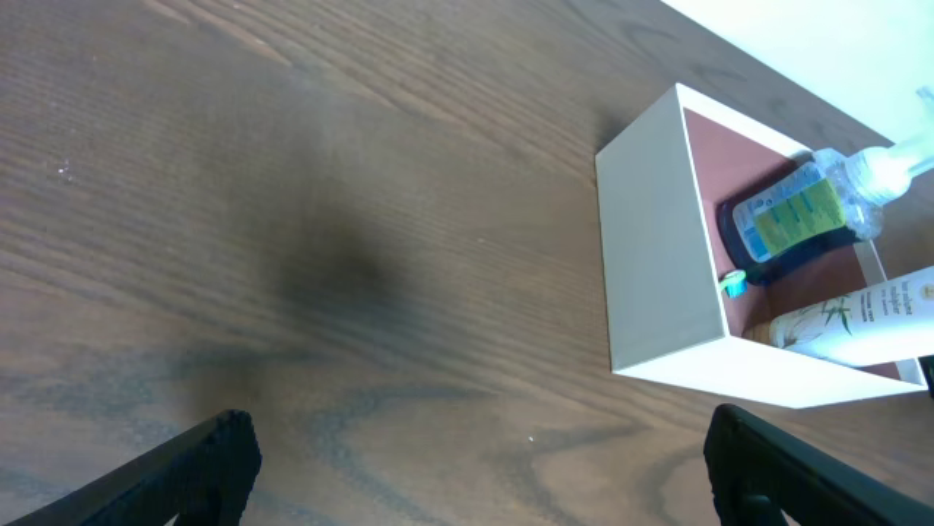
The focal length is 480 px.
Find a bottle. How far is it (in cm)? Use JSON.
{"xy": [812, 214], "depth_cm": 35.9}
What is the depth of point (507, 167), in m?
0.356
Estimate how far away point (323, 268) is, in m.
0.264
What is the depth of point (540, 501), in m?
0.265
